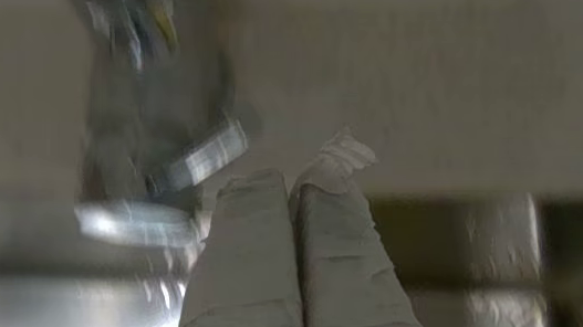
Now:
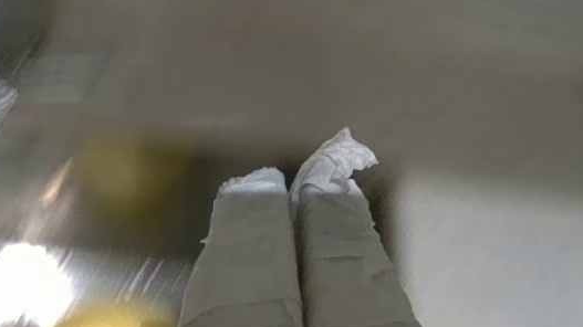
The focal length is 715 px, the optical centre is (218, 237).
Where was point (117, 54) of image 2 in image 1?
[330, 85]
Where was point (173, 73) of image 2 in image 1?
[408, 102]
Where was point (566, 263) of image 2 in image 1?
out of view
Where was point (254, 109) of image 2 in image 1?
[531, 143]
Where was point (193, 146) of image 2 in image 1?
[442, 204]
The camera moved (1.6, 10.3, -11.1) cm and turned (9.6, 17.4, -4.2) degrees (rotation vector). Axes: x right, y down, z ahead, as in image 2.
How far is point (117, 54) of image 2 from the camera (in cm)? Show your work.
Match in image 1: (330, 85)
Lens distortion: small
Corrected for the turn = (330, 85) rotated by (-9.6, -17.4, 4.2) degrees = (117, 208)
Disparity in y = 208 − 54 = 154 px
Pixels from centre = 208 − 237 = -29 px
Depth = (focal length × move down − pixels from centre × move ahead) ÷ disparity = (715 × 10.3 − (-29) × (-11.1)) ÷ 154 = (7364.5 − 321.9) ÷ 154 = 7042.6 ÷ 154 = 45.7 cm
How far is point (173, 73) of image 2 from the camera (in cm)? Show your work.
Match in image 1: (408, 102)
Lens distortion: small
Corrected for the turn = (408, 102) rotated by (-9.6, -17.4, 4.2) degrees = (190, 232)
Disparity in y = 232 − 73 = 159 px
Pixels from centre = 232 − 237 = -5 px
Depth = (focal length × move down − pixels from centre × move ahead) ÷ disparity = (715 × 10.3 − (-5) × (-11.1)) ÷ 159 = (7364.5 − 55.5) ÷ 159 = 7309 ÷ 159 = 46.0 cm
